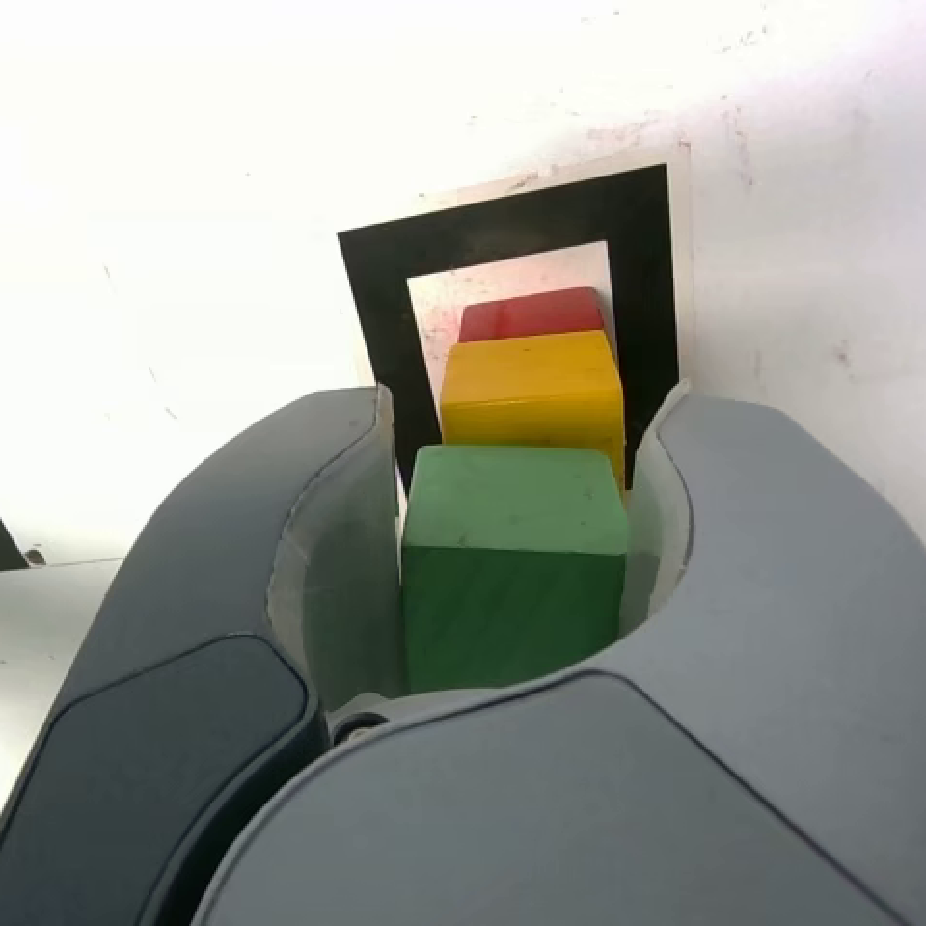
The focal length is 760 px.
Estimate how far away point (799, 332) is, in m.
0.227
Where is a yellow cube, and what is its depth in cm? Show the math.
Position in the image: (546, 390)
Edges: (440, 408), (622, 408)
Apparent span = 622 − 440 = 182 px
Actual span ≈ 4.0 cm
Distance = focal length × actual span ÷ apparent span = 760 × 4.0 ÷ 182 = 16.7 cm
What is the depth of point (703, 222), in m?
0.215
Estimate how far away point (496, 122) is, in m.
0.210
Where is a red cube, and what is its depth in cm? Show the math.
Position in the image: (564, 309)
Edges: (461, 323), (601, 306)
Apparent span = √((601 − 461)² + (323 − 306)²) = 141 px
Actual span ≈ 4.0 cm
Distance = focal length × actual span ÷ apparent span = 760 × 4.0 ÷ 141 = 21.6 cm
